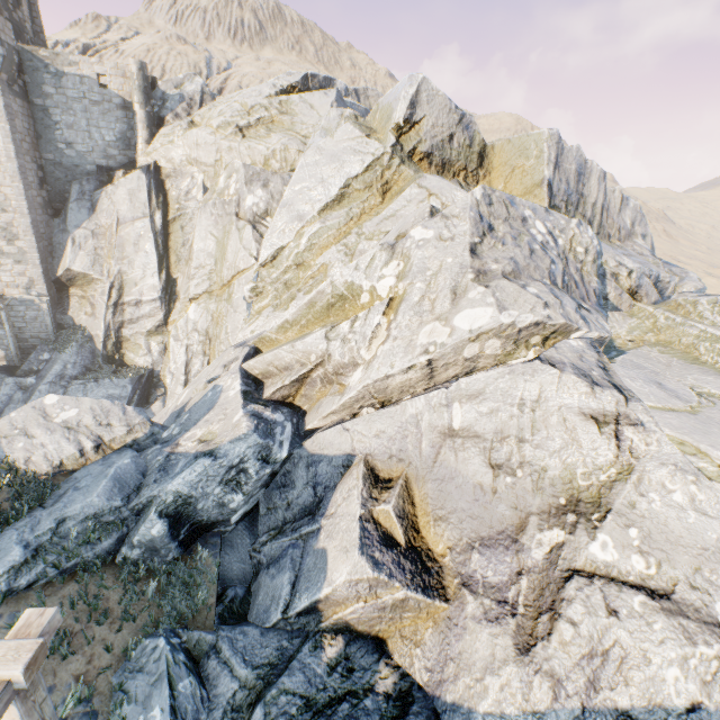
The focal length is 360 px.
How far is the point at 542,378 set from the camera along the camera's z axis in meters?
5.77

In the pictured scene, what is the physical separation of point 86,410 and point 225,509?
20.5ft

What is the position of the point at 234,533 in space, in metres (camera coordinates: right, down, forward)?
(-2.79, 3.87, 8.02)

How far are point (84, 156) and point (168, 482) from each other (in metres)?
27.3

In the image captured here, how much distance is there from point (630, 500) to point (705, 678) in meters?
1.62

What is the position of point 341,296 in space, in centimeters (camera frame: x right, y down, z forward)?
(-50, -170, 964)

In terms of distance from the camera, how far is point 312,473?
24.9ft

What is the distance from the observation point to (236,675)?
197 inches

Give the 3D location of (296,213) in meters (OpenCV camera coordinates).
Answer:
(-2.85, -6.58, 16.14)

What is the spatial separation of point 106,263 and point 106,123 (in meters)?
9.28

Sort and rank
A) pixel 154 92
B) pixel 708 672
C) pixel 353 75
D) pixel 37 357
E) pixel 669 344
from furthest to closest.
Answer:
pixel 353 75
pixel 154 92
pixel 37 357
pixel 669 344
pixel 708 672

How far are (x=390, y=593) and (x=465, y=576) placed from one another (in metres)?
1.05

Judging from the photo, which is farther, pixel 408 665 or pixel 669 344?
pixel 669 344

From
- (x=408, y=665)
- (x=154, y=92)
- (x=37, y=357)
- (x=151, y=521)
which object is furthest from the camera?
(x=154, y=92)

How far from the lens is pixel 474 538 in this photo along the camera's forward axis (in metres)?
5.33

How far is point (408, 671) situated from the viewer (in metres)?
4.50

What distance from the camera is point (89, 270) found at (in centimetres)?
2328

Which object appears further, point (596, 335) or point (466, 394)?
point (596, 335)

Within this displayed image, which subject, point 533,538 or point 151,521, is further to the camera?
point 151,521

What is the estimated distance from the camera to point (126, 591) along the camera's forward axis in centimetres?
639

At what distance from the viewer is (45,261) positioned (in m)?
23.5

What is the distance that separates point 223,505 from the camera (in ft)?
23.9

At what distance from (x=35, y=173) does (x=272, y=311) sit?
2050 centimetres
